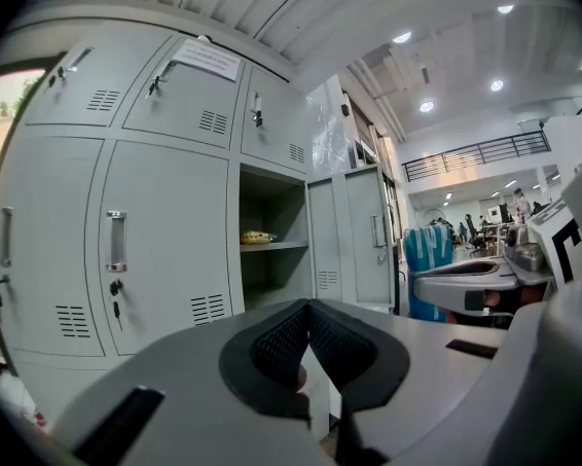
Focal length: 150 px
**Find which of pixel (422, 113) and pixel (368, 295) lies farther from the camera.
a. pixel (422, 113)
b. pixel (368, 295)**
a

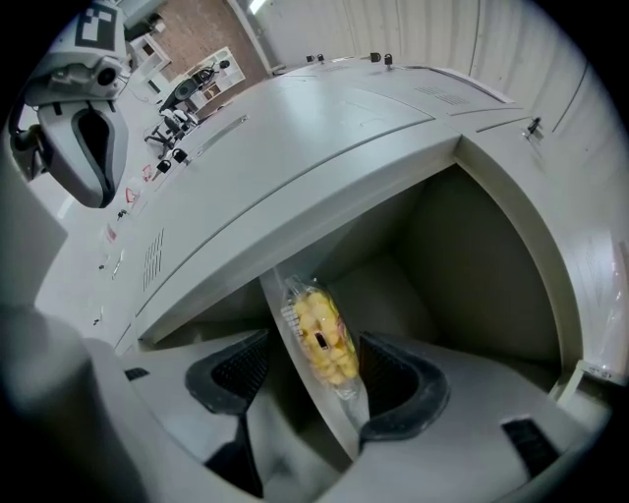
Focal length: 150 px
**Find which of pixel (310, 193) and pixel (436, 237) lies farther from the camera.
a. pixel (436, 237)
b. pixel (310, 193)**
a

